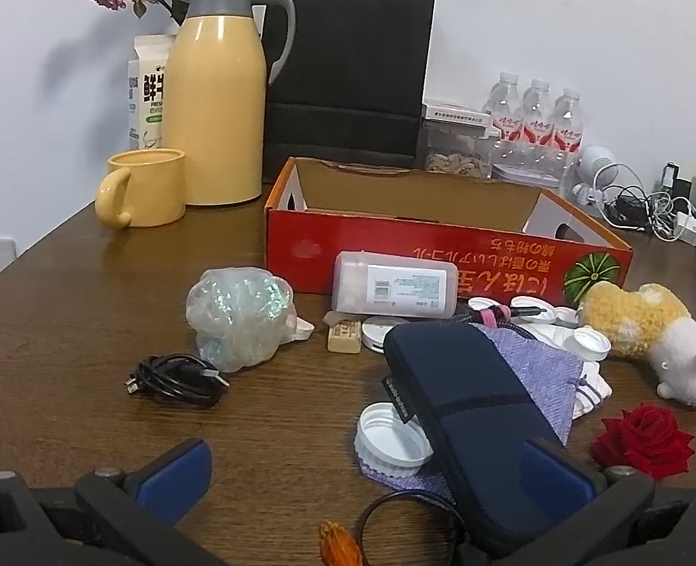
range offset pixel 687,22 behind pixel 214,290:
17 inches.
sensor-to-pixel 523,52 distance:
30 inches.
pixel 112,293 camera depth:
15 inches.
pixel 666,557 depth from viewpoint:
2 inches.
